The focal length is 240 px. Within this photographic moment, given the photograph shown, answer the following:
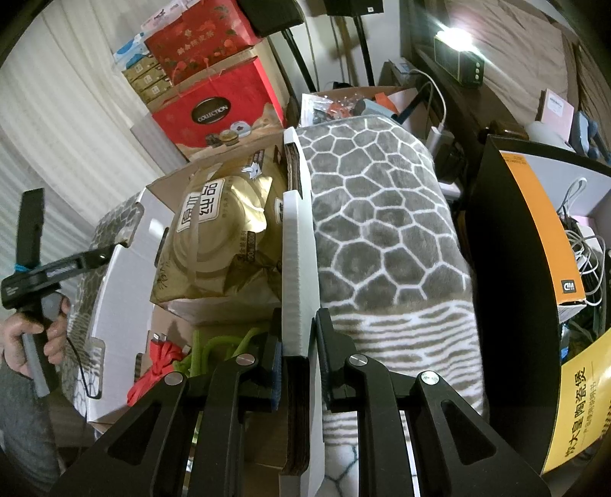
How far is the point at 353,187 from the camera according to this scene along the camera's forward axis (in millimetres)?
208

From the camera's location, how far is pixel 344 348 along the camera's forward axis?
0.290 ft

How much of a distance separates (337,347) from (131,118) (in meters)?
0.835

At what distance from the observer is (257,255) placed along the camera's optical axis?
0.133 metres

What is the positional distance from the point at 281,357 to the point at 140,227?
21.2 centimetres

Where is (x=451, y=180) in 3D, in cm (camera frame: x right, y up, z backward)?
(29.7, 14.5, -37.5)

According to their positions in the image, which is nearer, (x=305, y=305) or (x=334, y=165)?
(x=305, y=305)

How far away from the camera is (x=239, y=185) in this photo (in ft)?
0.492

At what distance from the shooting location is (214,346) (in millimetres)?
146

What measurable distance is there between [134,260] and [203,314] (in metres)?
0.112

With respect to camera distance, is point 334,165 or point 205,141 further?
point 205,141

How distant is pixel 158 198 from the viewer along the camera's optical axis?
229 mm

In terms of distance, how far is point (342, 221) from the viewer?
194 millimetres

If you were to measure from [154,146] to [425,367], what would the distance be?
2.788 feet

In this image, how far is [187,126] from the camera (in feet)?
1.786

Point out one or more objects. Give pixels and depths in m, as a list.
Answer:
- cardboard box (126, 291): 0.179 m

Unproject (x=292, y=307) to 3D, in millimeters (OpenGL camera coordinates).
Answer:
(-3, -23, -100)

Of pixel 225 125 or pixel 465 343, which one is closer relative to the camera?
pixel 465 343
